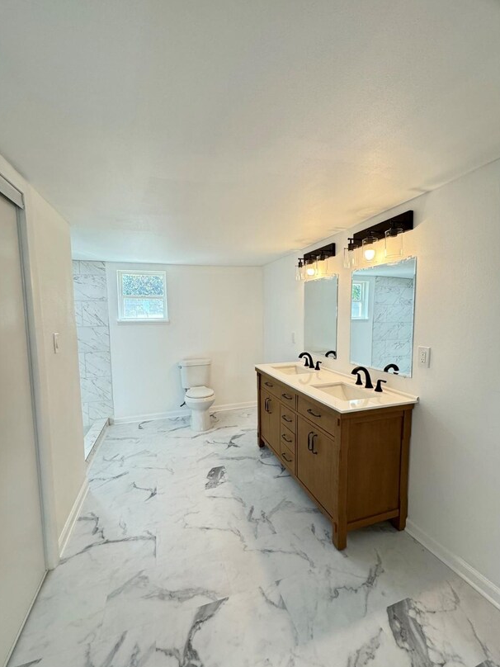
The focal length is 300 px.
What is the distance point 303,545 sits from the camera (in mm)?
1811

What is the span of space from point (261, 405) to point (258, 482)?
77 centimetres

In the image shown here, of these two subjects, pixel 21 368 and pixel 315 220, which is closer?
pixel 21 368

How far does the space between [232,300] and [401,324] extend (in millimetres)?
2687

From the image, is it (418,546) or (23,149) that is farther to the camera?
(418,546)

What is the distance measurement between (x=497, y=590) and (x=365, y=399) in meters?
1.08

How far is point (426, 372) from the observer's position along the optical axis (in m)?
1.83

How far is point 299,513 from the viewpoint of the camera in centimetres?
210

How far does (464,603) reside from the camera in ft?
4.66

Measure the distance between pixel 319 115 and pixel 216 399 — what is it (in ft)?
12.5

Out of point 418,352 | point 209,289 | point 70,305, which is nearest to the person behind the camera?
point 418,352

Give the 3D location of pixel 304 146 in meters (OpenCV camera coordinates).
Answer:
(0.24, -0.80, 1.29)

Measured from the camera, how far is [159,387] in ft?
13.4

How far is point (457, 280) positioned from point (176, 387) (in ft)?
11.5

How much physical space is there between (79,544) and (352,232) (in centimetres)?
299

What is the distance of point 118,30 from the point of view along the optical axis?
2.53 ft

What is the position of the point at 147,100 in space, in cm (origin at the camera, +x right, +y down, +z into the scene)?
(-35, -79, 102)

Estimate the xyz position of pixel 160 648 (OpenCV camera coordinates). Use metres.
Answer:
(-0.38, 1.35, 1.25)

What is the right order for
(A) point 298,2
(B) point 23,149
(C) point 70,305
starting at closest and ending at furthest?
(A) point 298,2 < (B) point 23,149 < (C) point 70,305

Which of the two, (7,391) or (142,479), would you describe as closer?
(7,391)

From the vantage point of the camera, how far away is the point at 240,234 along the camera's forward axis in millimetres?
2646

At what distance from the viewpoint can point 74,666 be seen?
1.20 meters

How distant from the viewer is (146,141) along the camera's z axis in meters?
1.26
